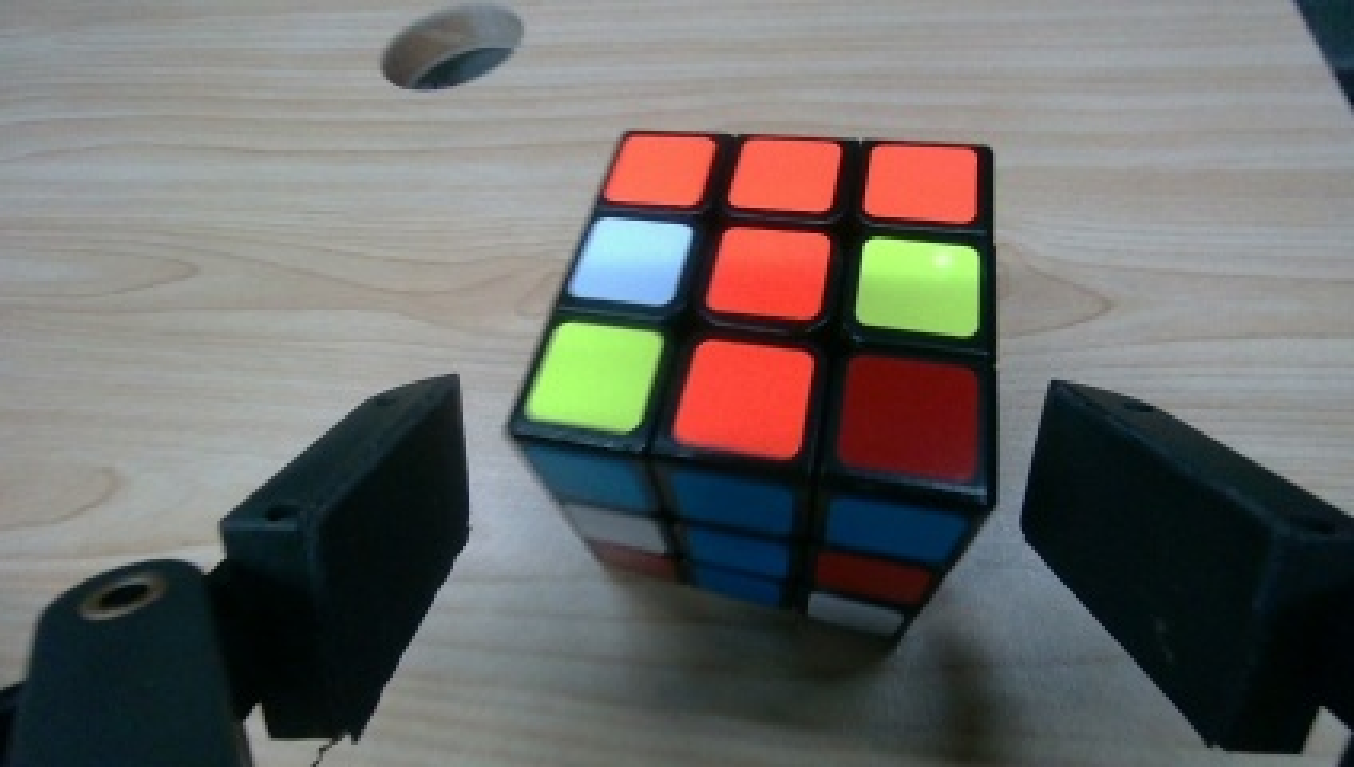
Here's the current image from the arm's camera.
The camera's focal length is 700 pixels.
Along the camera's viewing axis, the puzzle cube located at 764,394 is 8.6 centimeters out.
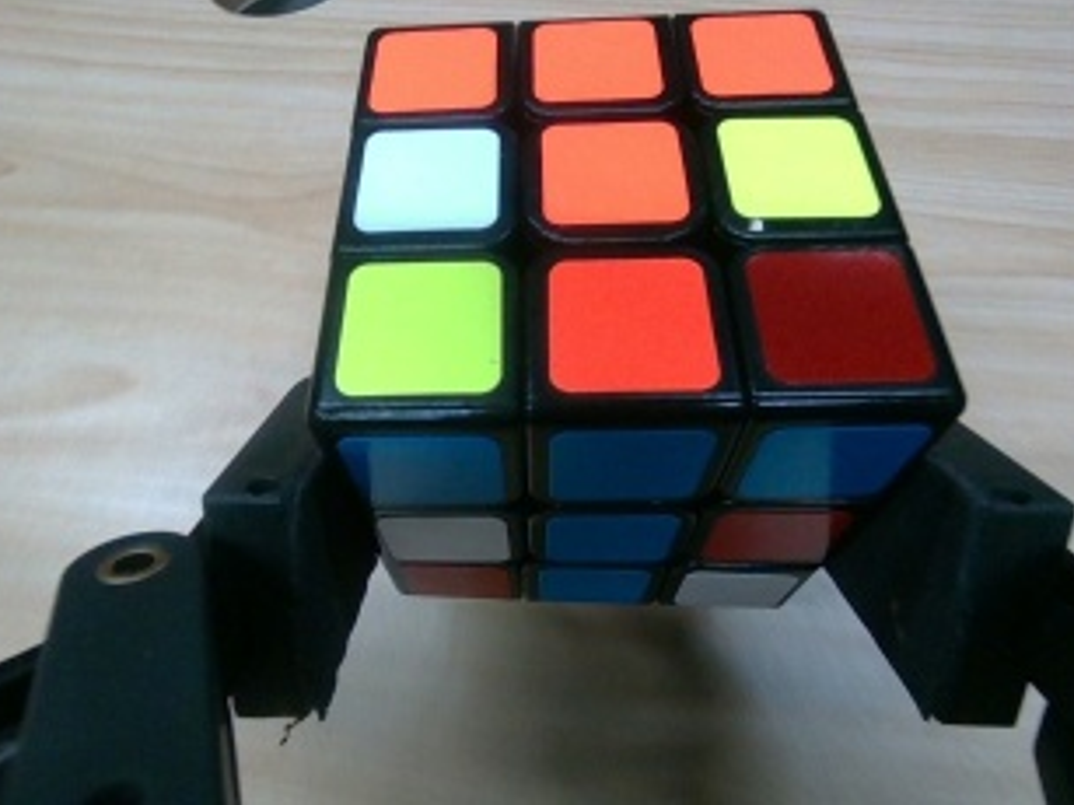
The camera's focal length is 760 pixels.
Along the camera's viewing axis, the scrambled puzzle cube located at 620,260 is 6.8 centimeters out.
